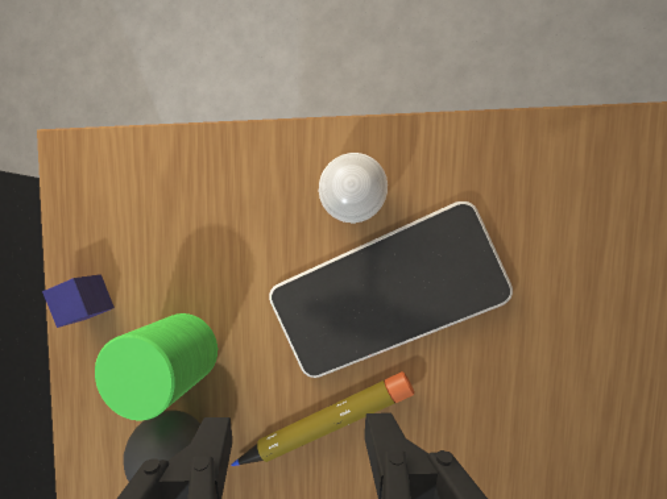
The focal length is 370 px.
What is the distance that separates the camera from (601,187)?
0.795 feet

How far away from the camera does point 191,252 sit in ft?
0.880

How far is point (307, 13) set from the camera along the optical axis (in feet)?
3.599

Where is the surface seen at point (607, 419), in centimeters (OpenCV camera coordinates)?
(17.4, 11.1, 24.5)

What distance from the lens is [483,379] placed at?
25.1 centimetres

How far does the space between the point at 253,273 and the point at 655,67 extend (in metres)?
1.233

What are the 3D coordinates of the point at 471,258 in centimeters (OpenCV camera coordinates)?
(8.6, 0.7, 24.2)

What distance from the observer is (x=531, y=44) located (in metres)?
1.046

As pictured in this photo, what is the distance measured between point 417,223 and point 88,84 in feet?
4.456

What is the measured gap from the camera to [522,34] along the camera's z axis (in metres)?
1.048

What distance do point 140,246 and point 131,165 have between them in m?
0.062

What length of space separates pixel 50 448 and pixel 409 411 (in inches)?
27.00

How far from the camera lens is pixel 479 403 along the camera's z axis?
25.2 centimetres

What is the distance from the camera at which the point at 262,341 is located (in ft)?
0.870
